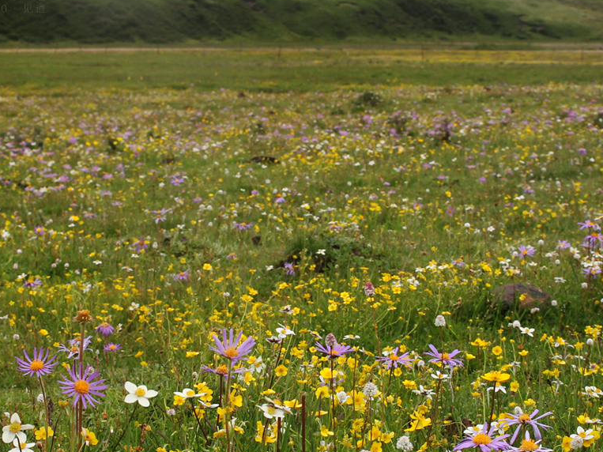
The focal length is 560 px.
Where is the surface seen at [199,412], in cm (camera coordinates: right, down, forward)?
(-49, 92, 280)

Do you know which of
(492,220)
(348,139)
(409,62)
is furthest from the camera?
(409,62)

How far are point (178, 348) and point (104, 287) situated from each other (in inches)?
74.1

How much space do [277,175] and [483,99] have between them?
13.5 m

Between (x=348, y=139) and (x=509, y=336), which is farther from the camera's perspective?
(x=348, y=139)

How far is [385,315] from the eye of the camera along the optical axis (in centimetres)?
457

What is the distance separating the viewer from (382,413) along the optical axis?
2.49 m

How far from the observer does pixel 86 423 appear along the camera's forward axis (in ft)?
10.1

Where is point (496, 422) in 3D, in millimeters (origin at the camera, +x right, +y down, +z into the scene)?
(778, 784, 2136)

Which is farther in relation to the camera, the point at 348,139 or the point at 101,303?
the point at 348,139

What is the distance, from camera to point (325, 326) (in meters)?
4.47

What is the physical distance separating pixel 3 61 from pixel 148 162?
49754 millimetres

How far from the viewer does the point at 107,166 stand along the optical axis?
37.7 ft

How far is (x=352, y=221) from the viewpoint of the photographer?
7282mm

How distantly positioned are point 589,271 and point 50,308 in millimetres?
4676

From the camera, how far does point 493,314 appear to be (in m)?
4.62

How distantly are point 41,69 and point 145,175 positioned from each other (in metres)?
38.6

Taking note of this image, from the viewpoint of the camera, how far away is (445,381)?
315 centimetres

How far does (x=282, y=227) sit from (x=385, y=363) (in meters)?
4.94

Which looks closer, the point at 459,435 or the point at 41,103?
the point at 459,435

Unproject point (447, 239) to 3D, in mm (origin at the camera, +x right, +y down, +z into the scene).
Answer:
(1806, 169, 6809)

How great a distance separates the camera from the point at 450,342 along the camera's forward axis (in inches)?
165

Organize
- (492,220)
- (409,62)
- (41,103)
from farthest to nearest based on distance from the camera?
(409,62) > (41,103) > (492,220)
